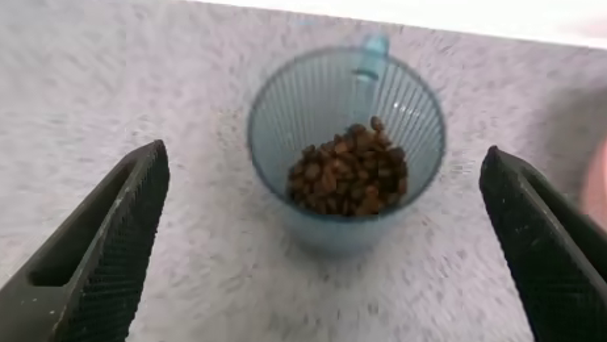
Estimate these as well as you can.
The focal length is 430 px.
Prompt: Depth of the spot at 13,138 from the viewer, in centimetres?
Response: The depth is 31.0 cm.

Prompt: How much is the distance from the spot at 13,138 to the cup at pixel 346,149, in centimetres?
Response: Roughly 25.3 cm in a straight line.

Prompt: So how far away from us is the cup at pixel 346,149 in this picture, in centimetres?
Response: I'd estimate 24.3 cm.

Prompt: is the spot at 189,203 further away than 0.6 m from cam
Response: No.

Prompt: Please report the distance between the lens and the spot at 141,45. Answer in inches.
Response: The spot at 141,45 sits about 13.4 in away.

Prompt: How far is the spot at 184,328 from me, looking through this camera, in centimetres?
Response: Somewhere near 25.5 cm.

